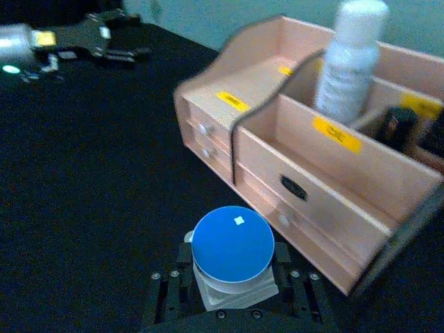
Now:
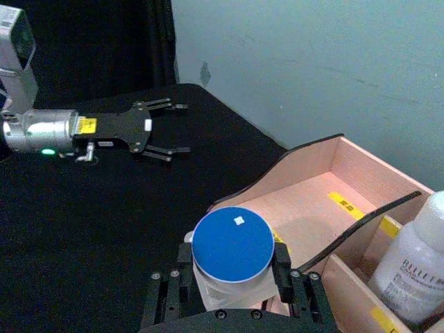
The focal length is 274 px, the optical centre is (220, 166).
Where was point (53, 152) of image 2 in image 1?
[17, 70]
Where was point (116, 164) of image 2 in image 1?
[83, 95]
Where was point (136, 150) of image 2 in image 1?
[97, 53]
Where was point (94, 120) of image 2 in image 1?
[51, 33]
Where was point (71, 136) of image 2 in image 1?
[30, 48]
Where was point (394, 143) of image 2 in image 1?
[331, 22]
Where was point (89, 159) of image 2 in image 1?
[55, 68]
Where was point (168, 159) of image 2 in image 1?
[131, 59]
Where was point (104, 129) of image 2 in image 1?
[62, 40]
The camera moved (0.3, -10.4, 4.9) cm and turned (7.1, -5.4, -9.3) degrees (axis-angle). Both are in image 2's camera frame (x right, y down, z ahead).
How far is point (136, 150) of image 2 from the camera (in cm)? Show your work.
Same point in image 1: (97, 53)
Lens distortion: small
Without the rotation = (97, 53) rotated by (-7.1, 5.4, 9.3) degrees = (147, 79)
Parallax in y = 79 - 150 = -71 px
Pixels from centre = 79 - 166 = -87 px
Depth = (focal length * move down - pixels from centre * move ahead) / parallax = (274 * (-10.4) - (-87) * 4.9) / (-71) = (-2849.6 - (-426.3)) / (-71) = -2423.3 / (-71) = 34.1 cm
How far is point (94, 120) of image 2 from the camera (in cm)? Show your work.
Same point in image 1: (51, 33)
Lens distortion: small
Without the rotation = (51, 33) rotated by (-7.1, 5.4, 9.3) degrees = (111, 57)
Parallax in y = 57 - 120 = -63 px
Pixels from centre = 57 - 166 = -109 px
Depth = (focal length * move down - pixels from centre * move ahead) / parallax = (274 * (-10.4) - (-109) * 4.9) / (-63) = (-2849.6 - (-534.1)) / (-63) = -2315.5 / (-63) = 36.8 cm
